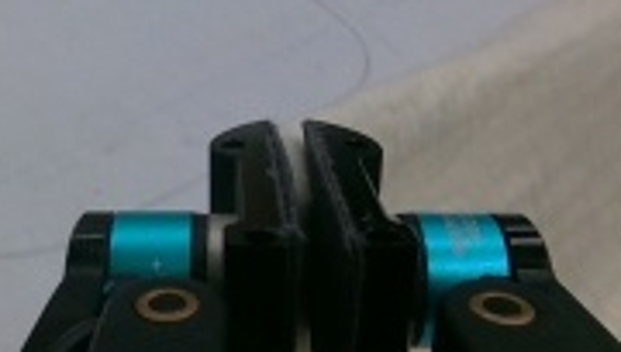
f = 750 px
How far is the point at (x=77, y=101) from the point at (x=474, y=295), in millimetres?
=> roughly 145 mm
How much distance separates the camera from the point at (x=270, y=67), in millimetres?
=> roughly 222 mm
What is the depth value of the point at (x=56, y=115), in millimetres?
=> roughly 188 mm
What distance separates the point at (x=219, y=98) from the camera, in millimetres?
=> roughly 208 mm
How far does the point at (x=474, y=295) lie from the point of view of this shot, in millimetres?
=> roughly 76 mm
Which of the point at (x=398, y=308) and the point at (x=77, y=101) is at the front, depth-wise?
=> the point at (x=398, y=308)
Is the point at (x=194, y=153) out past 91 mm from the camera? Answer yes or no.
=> yes
